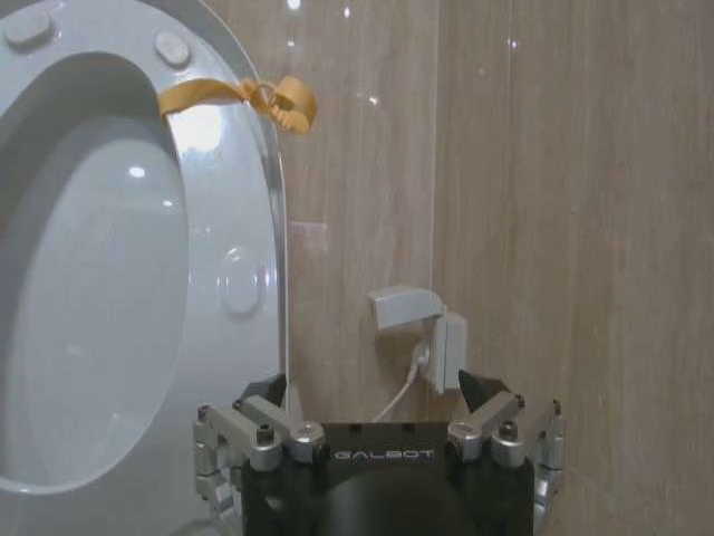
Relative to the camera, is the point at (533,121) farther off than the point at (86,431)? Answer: Yes
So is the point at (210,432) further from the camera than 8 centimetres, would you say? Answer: Yes
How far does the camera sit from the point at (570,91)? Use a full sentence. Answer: The point at (570,91) sits 39.8 centimetres from the camera.
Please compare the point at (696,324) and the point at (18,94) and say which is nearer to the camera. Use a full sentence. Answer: For the point at (696,324) versus the point at (18,94), closer to the camera is the point at (696,324).
